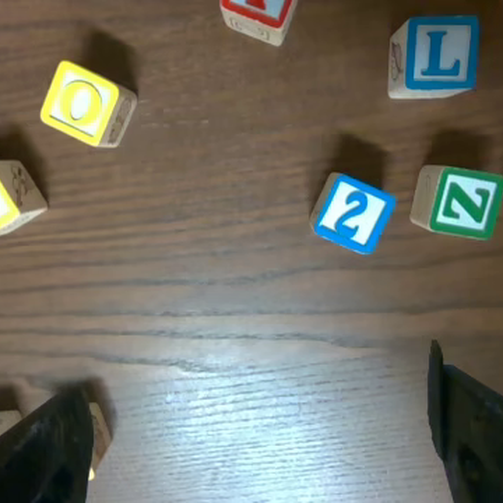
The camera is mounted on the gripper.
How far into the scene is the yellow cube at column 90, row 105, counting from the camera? Approximately 204 mm
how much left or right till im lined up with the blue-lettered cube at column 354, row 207 Right: 48 mm
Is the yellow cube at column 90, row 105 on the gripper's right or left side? Left
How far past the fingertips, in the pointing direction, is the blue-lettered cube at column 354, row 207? Approximately 126 mm
